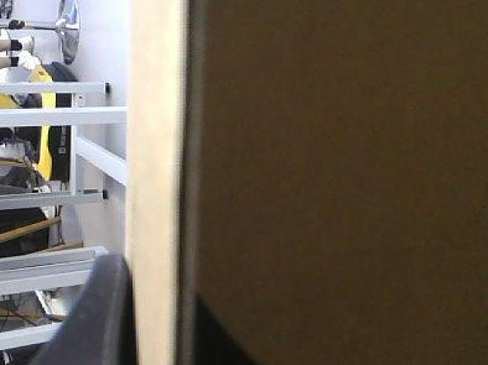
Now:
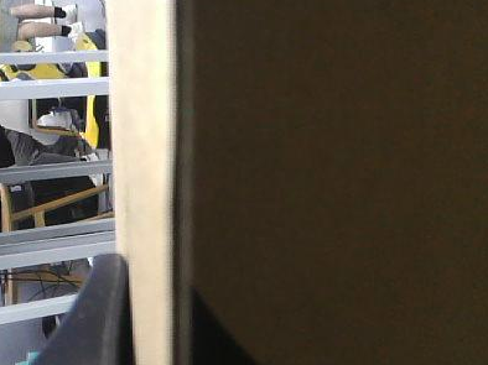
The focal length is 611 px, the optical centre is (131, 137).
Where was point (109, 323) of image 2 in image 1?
on the gripper
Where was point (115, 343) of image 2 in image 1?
on the gripper
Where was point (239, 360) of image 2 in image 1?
on the gripper
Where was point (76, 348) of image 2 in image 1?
on the gripper
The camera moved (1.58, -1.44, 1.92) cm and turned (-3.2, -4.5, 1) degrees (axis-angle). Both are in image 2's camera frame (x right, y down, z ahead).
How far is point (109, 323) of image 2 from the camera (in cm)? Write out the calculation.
Match in image 1: it moves with the camera, so can't triangulate
Estimated depth ≈ 8.9 cm
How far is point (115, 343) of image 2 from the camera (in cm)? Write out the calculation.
Match in image 1: it moves with the camera, so can't triangulate
Estimated depth ≈ 8.5 cm
